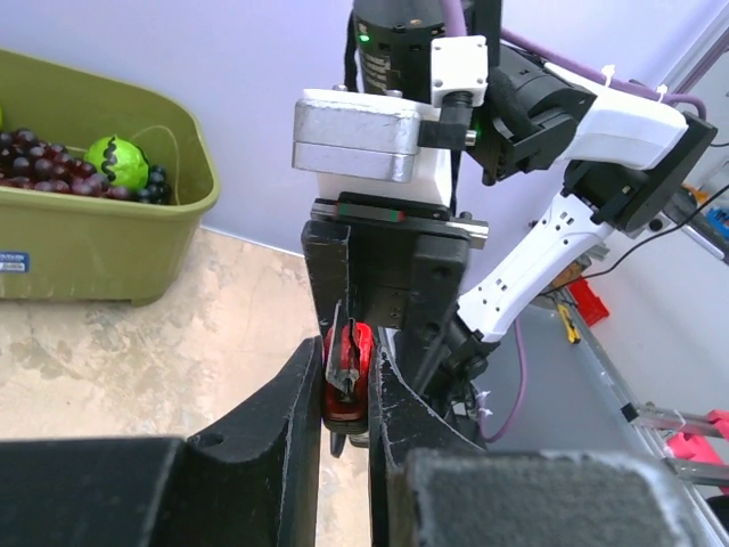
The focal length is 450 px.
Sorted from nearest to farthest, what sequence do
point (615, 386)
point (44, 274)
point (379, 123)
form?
point (379, 123) → point (44, 274) → point (615, 386)

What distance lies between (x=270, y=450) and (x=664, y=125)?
44.1cm

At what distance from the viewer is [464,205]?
2.694ft

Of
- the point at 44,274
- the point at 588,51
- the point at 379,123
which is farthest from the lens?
the point at 588,51

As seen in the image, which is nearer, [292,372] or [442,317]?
[292,372]

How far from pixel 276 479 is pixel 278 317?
59.2 centimetres

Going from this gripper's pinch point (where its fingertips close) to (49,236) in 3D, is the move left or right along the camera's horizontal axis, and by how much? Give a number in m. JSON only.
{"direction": "left", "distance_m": 0.289}

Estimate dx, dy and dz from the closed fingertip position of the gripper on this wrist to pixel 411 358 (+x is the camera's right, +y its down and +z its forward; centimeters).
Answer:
(2.7, 1.5, 6.5)

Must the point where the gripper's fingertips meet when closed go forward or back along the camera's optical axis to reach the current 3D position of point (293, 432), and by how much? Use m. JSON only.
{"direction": "back", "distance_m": 0.070}

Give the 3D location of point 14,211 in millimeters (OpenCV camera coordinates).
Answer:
(-303, -56, 372)

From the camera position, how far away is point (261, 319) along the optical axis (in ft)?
2.027

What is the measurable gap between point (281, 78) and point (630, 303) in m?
2.508

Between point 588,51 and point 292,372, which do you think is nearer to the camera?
point 292,372

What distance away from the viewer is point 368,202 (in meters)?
0.196

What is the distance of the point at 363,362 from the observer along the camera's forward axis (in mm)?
129

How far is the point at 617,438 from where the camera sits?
78.9cm

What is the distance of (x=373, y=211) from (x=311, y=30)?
0.505m

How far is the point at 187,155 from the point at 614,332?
2.598 meters

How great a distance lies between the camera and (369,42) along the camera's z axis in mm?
200

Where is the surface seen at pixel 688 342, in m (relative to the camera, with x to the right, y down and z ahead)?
(1.553, 0.320, 2.152)

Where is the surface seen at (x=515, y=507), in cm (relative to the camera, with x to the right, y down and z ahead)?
(1.0, 1.6, 3.1)

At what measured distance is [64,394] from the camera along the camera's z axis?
42.5cm

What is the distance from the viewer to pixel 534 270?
518 millimetres

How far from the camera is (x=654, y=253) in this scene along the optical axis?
8.052ft

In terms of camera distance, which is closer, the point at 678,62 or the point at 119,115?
the point at 119,115

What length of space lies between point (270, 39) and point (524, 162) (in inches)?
18.17

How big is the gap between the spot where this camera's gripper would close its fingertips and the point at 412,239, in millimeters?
65
